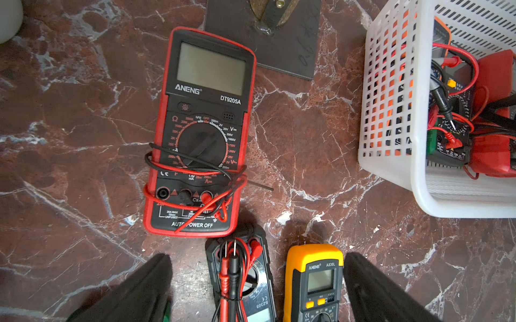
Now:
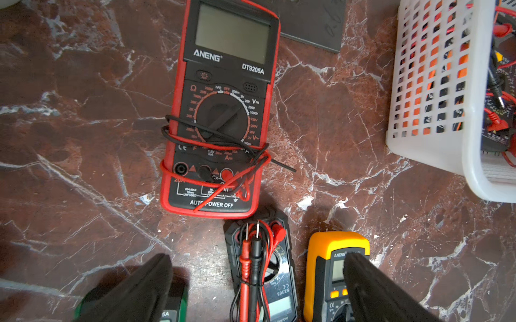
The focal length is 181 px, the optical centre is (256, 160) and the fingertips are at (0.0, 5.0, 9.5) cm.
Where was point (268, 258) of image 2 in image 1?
[245, 274]
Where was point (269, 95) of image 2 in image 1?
[246, 123]
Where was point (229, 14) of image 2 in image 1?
[208, 51]
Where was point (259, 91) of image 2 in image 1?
[236, 119]
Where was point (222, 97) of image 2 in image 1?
[202, 126]
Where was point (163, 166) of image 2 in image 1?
[146, 191]
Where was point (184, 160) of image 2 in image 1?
[166, 185]
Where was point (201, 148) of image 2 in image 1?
[182, 173]
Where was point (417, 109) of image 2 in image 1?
[380, 133]
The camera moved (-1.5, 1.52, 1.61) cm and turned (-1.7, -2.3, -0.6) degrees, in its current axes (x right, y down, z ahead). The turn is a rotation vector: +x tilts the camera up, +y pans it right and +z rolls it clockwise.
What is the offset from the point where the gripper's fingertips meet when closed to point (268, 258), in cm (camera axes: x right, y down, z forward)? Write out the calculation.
In image 1: (245, 274)
Lens distortion: small
With the camera's turn undone = (245, 274) rotated by (1.7, 2.3, 0.6) degrees = (251, 266)
Parallax in x = 251 - 268 = -17 px
Pixels from centre = 251 - 256 = -5 px
Depth = (focal length × move right - pixels from centre × move ahead) / parallax = (181 × (-1.5) - (-5) × 1.61) / (-17) = (-271.5 - (-8.05)) / (-17) = -263.45 / (-17) = 15.5 cm
Right of the camera ≈ 1.0 cm
Down from the camera ≈ 7.9 cm
From the fingertips = (right, down, depth) - fingertips = (1.0, 7.9, 15.5) - (0.0, 5.0, 9.5) = (1.0, 2.9, 6.0) cm
Between the fingers? no
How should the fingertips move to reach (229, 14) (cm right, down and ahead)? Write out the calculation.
In image 1: (208, 51)
Lens distortion: small
With the camera's turn undone = (208, 51) rotated by (1.7, 2.3, 0.6) degrees = (216, 44)
Parallax in y = 44 - 14 = 30 px
Pixels from centre = 44 - 160 = -116 px
Depth = (focal length × move down - pixels from centre × move ahead) / parallax = (181 × 1.52 - (-116) × 1.61) / 30 = (275.12 - (-186.76)) / 30 = 461.88 / 30 = 15.4 cm
Right of the camera ≈ -2.3 cm
Down from the camera ≈ -11.6 cm
From the fingertips = (right, down, depth) - fingertips = (-2.3, -11.6, 15.4) - (0.0, 5.0, 9.5) = (-2.3, -16.6, 5.9) cm
Between the fingers? no
